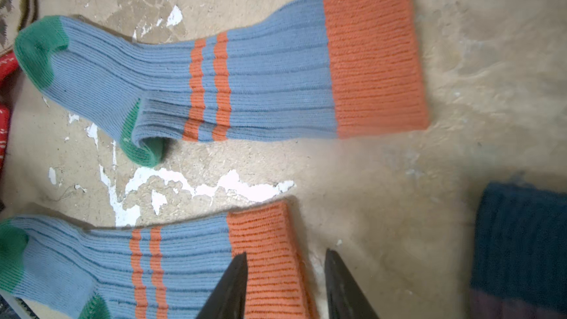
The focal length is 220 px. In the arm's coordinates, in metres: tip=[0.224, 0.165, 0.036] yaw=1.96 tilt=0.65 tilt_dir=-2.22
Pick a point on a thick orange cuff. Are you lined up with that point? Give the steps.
Thick orange cuff: at (266, 237)
Where the gripper would land if it went straight down: (304, 243)
Offset right in the image ~ -0.020 m
Offset up in the image ~ 0.003 m
Image right, in the arm's axes = (cos(yaw), sin(yaw)) = (cos(1.96), sin(1.96)) = (-0.379, 0.925)
Image up, in the arm's axes = (-sin(yaw), cos(yaw)) = (-0.925, -0.379)
Move = offset right * image right + offset up * image up = -0.020 * (-0.379, 0.925) + 0.003 * (-0.925, -0.379) = (0.005, -0.020) m
New position = tip + move = (0.224, 0.165) + (0.005, -0.020) = (0.229, 0.145) m
Distance to move = sqrt(0.005**2 + (-0.020)**2) = 0.021 m
Lined up (within 0.02 m)? 0.021 >= 0.02, so no
